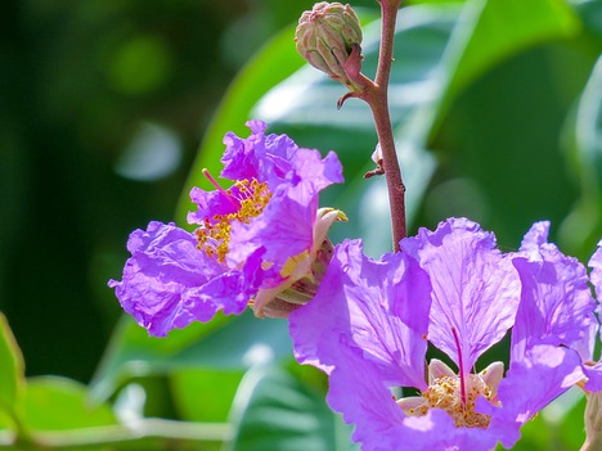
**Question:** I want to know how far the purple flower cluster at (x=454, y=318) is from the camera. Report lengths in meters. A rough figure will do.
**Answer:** 0.41 m

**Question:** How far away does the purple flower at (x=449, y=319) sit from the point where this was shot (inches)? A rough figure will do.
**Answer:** 16 in

